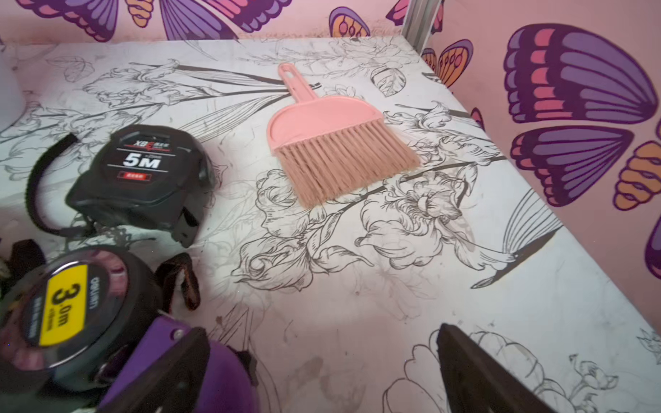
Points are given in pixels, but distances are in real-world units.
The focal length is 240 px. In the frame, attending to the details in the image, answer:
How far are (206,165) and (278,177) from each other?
58mm

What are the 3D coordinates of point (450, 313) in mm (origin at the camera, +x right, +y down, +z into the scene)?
(76, 63, 157)

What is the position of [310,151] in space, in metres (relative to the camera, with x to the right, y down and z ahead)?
(-0.018, -0.046, 0.213)

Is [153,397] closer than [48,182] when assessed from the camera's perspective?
Yes

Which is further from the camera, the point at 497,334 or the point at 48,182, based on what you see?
the point at 48,182

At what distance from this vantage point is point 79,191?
0.453ft

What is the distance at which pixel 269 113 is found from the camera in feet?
0.82

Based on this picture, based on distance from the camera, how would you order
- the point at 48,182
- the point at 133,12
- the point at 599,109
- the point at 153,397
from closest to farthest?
the point at 153,397
the point at 48,182
the point at 599,109
the point at 133,12

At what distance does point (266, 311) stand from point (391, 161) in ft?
0.49

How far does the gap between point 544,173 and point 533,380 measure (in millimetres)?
209

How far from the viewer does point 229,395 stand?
0.10 m

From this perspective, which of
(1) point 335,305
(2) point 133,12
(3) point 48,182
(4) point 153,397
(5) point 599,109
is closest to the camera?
(4) point 153,397

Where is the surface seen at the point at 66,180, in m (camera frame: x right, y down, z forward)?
(-0.209, -0.019, 0.184)

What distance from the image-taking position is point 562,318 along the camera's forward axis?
16.2 cm

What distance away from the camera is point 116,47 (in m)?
0.30

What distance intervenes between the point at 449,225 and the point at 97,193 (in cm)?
23.6

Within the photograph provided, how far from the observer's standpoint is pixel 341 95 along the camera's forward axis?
10.91 inches

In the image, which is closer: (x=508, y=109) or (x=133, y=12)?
(x=508, y=109)

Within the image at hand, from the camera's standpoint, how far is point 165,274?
0.14m

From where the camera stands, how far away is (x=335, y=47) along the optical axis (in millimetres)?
340

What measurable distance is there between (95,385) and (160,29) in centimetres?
40.8

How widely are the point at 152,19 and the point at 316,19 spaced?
0.755 feet

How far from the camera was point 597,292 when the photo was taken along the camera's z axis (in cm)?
17.3
